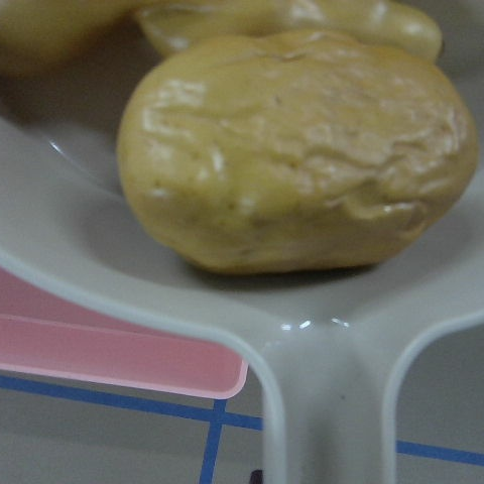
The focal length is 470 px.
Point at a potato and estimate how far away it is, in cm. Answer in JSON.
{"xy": [300, 150], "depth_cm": 9.7}
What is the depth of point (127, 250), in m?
0.123
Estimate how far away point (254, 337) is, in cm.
10.0
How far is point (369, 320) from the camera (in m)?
0.115
